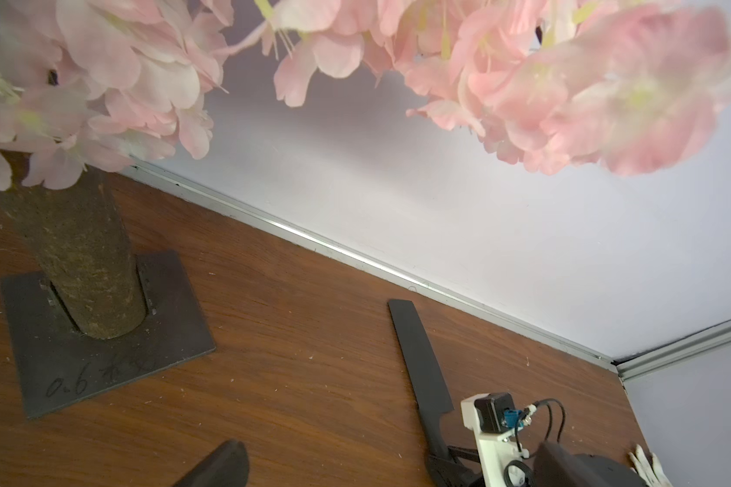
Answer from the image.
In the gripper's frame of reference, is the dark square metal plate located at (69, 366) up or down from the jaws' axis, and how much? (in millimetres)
For the arm to point straight at the dark square metal plate located at (69, 366), its up/down shift in the gripper frame is 102 mm down.
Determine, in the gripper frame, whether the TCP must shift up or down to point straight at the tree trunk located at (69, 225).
In the gripper's own frame, pointing straight at the tree trunk located at (69, 225) requires the gripper to move up.
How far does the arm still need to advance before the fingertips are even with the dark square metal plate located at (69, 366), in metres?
The dark square metal plate located at (69, 366): 0.141 m.
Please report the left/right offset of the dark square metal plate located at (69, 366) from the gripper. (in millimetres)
Best guess: 294 mm to the left.
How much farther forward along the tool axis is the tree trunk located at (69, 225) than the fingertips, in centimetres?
The tree trunk located at (69, 225) is 11.2 cm ahead.
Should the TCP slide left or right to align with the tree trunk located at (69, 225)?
Easy: left.
